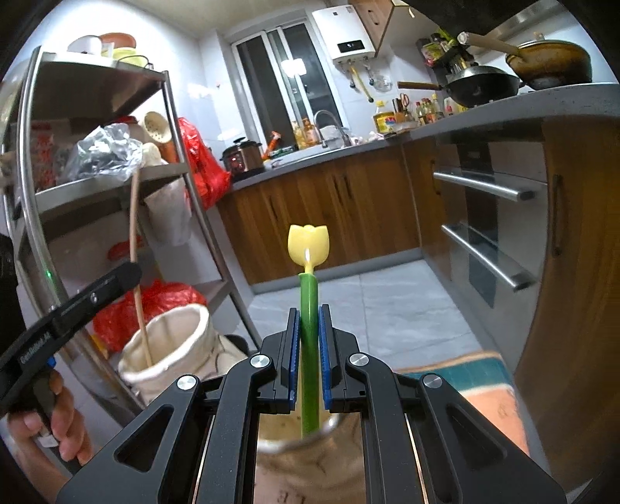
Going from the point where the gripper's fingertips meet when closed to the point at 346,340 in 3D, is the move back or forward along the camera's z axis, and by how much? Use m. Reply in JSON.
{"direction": "back", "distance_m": 0.035}

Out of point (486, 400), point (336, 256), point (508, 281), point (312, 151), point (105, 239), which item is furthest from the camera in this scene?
point (312, 151)

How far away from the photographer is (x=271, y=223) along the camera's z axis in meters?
1.469

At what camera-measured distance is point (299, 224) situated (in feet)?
4.749

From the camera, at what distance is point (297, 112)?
1791 millimetres

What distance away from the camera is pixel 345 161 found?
1.274 metres

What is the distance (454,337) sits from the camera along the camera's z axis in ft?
2.615

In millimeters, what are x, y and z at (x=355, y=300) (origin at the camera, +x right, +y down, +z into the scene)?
(251, 243, 1289)

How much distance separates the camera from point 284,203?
4.623 feet

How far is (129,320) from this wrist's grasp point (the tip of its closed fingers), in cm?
55.2

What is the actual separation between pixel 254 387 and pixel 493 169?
63.8 centimetres

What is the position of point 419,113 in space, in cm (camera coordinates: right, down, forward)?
(73.5, -95.9, 128.0)

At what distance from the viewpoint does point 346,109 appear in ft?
5.369

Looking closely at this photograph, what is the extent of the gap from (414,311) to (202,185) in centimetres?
125.4

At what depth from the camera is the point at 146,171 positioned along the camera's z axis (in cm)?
48.5

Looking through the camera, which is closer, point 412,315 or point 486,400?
point 486,400

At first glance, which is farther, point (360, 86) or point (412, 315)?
point (360, 86)

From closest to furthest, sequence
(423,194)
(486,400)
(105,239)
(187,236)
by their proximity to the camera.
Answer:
1. (486,400)
2. (105,239)
3. (187,236)
4. (423,194)

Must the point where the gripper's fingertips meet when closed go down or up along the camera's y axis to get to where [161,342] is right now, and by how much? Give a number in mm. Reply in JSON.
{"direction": "down", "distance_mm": 33}

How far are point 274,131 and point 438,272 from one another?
1700 millimetres

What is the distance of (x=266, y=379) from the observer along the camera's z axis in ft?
0.241

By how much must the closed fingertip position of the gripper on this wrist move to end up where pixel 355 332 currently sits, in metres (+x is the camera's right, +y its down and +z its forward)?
(0.207, 0.316, 0.924)

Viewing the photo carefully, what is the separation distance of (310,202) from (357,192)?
282mm

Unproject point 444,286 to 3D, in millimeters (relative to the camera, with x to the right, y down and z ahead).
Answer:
(691, 158, 1091)

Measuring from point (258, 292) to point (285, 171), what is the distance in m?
0.866

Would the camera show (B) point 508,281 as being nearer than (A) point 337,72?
Yes

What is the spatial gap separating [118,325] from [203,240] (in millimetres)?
872
